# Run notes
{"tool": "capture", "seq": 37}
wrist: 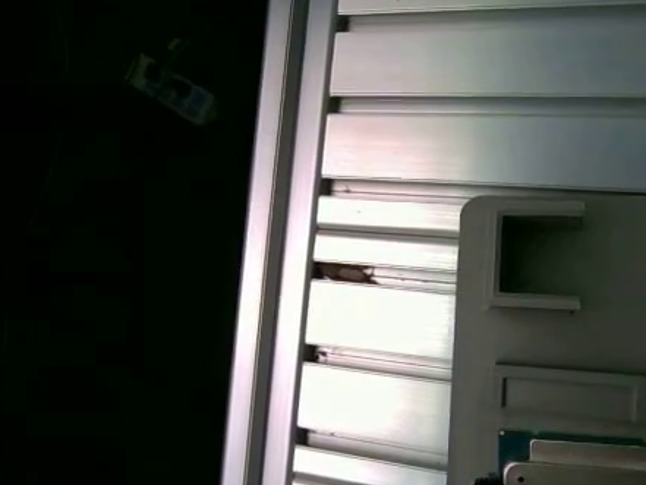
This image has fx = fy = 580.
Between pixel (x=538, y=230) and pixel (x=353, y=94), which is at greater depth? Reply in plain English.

It's pixel (x=353, y=94).

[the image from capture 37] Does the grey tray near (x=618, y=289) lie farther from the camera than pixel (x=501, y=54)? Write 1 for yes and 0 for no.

0

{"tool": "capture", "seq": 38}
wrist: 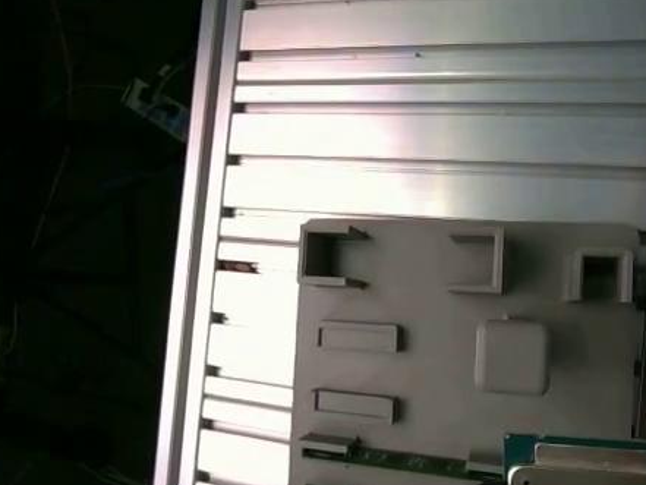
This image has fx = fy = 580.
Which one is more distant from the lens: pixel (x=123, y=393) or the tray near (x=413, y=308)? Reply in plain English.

Pixel (x=123, y=393) is more distant.

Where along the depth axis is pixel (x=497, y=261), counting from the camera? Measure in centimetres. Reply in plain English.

About 29.7 centimeters from the camera.

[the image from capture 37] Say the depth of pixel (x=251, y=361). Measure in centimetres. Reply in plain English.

I'd estimate 25.3 centimeters.

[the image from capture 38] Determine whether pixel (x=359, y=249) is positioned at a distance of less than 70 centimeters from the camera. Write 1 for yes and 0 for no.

1

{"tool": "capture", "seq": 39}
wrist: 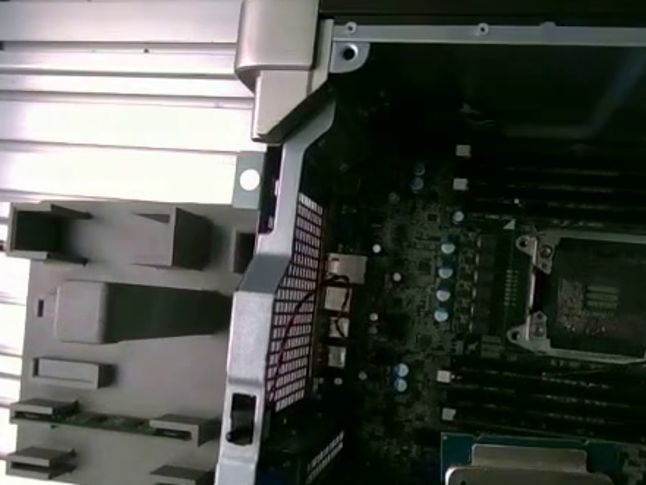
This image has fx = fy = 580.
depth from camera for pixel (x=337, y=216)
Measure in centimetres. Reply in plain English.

Roughly 32.5 centimeters.

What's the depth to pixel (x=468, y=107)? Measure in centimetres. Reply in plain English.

Its depth is about 29.0 centimeters.

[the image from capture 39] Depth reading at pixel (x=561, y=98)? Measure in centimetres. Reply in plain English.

The depth is 26.5 centimeters.

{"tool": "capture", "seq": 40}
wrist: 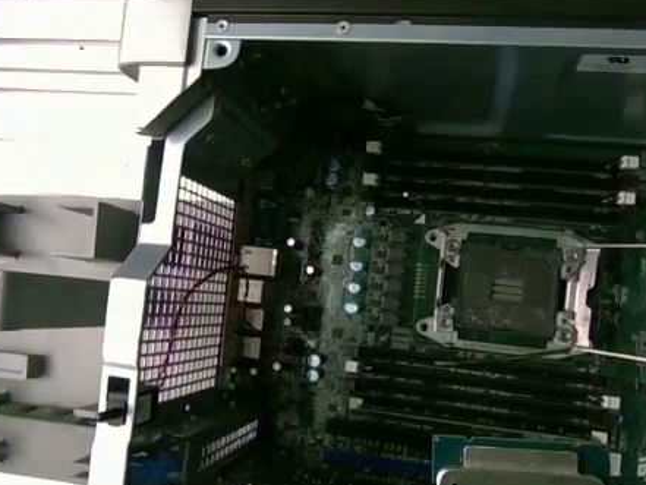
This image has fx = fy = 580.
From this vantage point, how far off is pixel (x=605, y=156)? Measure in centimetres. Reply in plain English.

Depth: 30.1 centimeters.

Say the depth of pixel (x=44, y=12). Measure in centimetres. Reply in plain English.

Pixel (x=44, y=12) sits about 41.2 centimeters away.

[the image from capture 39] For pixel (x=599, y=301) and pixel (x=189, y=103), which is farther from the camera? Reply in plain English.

Pixel (x=189, y=103), it's more distant.

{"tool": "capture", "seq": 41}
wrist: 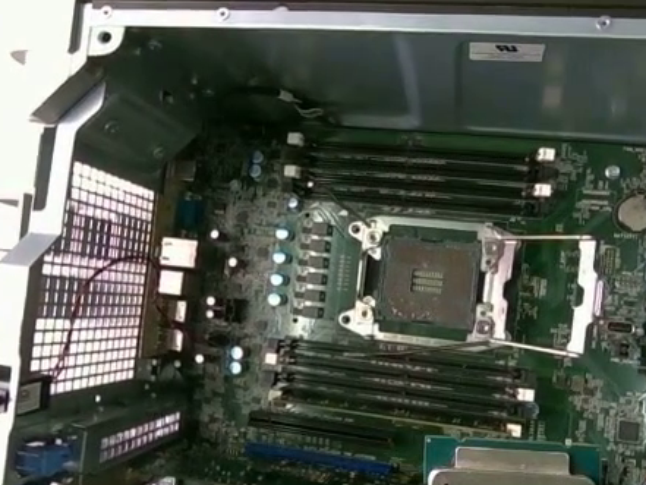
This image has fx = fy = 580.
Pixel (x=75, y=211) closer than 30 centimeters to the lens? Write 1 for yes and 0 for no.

1

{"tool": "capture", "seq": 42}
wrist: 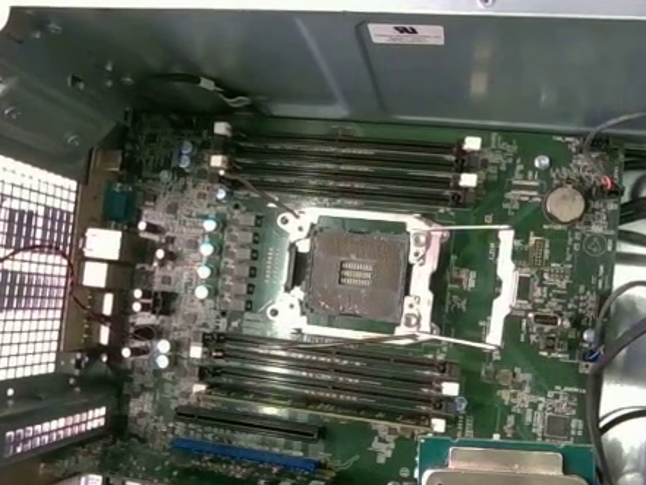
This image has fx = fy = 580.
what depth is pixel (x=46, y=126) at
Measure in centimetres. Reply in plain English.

Its depth is about 27.2 centimeters.

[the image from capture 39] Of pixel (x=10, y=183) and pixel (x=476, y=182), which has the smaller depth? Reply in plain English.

Should be pixel (x=476, y=182).

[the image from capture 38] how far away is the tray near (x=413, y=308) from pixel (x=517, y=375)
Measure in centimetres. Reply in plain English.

Around 12.4 centimeters.

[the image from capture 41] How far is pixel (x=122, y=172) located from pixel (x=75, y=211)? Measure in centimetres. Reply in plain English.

approx 4.3 centimeters

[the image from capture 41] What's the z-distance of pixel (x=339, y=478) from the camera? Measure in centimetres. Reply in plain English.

I'd say 28.6 centimeters.

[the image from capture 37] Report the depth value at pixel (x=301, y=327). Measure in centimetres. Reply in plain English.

About 25.2 centimeters.

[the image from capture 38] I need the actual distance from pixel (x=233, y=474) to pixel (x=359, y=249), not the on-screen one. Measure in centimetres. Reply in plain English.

~15.9 centimeters

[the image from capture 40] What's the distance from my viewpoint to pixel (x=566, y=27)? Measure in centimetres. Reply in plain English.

Approximately 20.3 centimeters.

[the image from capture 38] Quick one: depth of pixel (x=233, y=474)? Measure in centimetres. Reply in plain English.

It's about 35.3 centimeters away.

